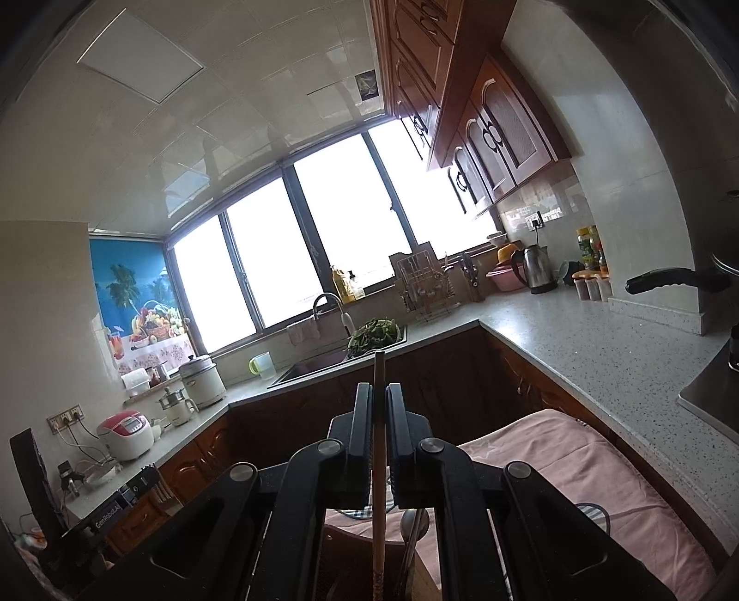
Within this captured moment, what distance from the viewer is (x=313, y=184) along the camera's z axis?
1979 mm

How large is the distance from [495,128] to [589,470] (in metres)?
1.051

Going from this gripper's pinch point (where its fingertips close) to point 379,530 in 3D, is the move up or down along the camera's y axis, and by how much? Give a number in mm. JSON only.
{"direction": "down", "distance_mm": 57}

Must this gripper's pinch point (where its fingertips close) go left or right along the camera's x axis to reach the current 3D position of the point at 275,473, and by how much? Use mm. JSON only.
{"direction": "left", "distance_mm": 30}

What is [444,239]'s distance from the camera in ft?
6.282

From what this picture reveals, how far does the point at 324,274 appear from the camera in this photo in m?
2.034

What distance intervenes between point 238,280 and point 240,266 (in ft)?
0.373

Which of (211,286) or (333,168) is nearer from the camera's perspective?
(333,168)

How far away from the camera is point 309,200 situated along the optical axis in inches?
78.75

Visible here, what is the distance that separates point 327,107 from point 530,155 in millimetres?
1387

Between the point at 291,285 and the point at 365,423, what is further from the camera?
the point at 291,285

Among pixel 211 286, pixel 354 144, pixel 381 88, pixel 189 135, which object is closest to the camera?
pixel 189 135

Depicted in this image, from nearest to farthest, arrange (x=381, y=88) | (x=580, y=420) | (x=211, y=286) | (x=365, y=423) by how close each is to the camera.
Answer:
(x=365, y=423) < (x=580, y=420) < (x=381, y=88) < (x=211, y=286)

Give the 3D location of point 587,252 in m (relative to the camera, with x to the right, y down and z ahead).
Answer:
(0.847, -0.261, 0.887)

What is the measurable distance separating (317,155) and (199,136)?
98.8 centimetres

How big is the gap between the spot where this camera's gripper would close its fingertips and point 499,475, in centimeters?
7.3

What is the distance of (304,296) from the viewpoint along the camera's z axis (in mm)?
2097

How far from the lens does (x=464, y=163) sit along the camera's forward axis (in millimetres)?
1283

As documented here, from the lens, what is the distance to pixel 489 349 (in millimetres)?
1187

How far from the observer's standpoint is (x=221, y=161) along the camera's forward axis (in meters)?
1.535

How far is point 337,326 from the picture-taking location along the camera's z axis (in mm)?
1843

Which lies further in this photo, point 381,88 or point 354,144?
point 354,144

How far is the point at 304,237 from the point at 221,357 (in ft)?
3.796

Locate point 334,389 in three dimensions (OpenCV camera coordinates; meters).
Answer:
(-0.200, 0.353, 1.345)

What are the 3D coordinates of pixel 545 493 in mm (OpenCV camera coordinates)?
(43, 44, 52)

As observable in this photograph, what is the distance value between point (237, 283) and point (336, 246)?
0.893m

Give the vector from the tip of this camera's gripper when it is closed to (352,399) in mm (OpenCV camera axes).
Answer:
(-115, 363, 1215)
